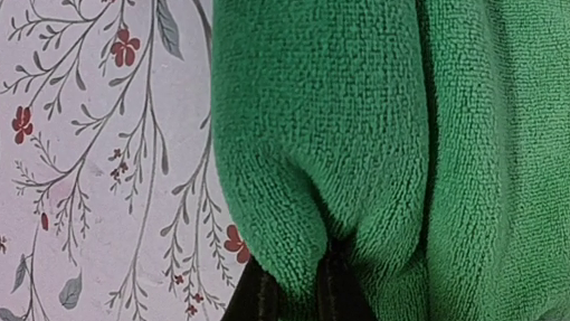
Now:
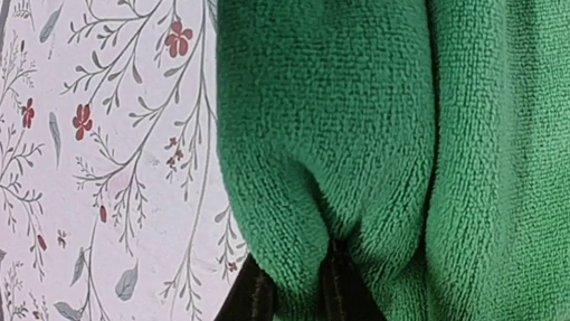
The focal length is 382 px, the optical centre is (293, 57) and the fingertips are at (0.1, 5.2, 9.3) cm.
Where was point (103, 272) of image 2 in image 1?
[46, 280]
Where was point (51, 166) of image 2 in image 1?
out of view
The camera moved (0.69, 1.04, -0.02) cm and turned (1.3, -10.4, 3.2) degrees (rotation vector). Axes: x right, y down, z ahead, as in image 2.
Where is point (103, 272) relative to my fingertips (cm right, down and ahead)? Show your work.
Match in image 1: (46, 280)
Lens distortion: too large to triangulate
Depth ≈ 15.1 cm
Right of the camera ≈ -9.3 cm
Down from the camera ≈ 10.5 cm
From the fingertips = (right, down, depth) - fingertips = (-9.3, 10.5, 15.1) - (0.1, 5.2, 9.3) = (-9.4, 5.3, 5.8) cm
Between the fingers? no
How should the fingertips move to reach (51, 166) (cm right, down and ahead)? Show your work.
Match in image 1: out of view, so can't triangulate
Depth ≈ 17.8 cm
Right of the camera ≈ -13.5 cm
Down from the camera ≈ 6.0 cm
From the fingertips = (right, down, depth) - fingertips = (-13.5, 6.0, 17.8) - (0.1, 5.2, 9.3) = (-13.6, 0.8, 8.5) cm
Between the fingers? no
